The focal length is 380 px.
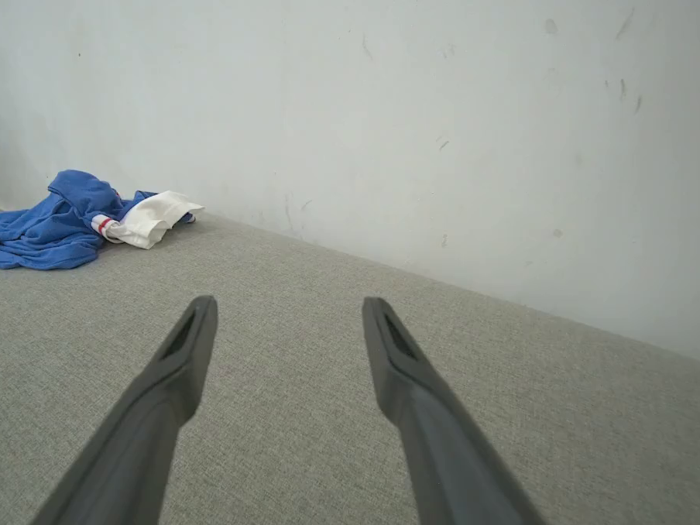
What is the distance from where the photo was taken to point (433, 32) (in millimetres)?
460

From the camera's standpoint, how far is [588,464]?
8.96 inches

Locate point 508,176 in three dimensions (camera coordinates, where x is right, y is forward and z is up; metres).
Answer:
(0.184, 0.487, 0.101)

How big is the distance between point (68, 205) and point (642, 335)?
689 mm

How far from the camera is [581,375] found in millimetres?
301

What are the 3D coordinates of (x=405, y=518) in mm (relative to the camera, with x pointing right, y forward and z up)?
(28, 187, -128)

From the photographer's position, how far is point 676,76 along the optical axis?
38.8 cm

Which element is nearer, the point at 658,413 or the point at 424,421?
the point at 424,421

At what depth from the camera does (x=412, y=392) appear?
81 mm

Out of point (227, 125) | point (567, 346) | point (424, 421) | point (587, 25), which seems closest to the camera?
point (424, 421)

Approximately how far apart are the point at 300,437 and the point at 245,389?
2.08 inches

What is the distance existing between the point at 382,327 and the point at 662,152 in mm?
451

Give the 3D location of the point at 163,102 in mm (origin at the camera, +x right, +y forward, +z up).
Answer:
(-346, 689, 300)

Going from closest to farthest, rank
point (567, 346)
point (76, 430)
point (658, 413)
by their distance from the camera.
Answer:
1. point (76, 430)
2. point (658, 413)
3. point (567, 346)

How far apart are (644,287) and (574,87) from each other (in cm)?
23.4

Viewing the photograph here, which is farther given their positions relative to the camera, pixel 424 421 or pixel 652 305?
pixel 652 305

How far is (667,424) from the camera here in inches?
10.39

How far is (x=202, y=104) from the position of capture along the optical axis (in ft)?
2.137

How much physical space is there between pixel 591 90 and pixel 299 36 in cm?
35.2

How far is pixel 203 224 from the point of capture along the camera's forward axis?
51.6 centimetres

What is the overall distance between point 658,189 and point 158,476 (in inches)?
20.27

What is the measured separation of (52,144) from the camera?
0.927 metres

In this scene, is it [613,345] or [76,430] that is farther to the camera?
[613,345]
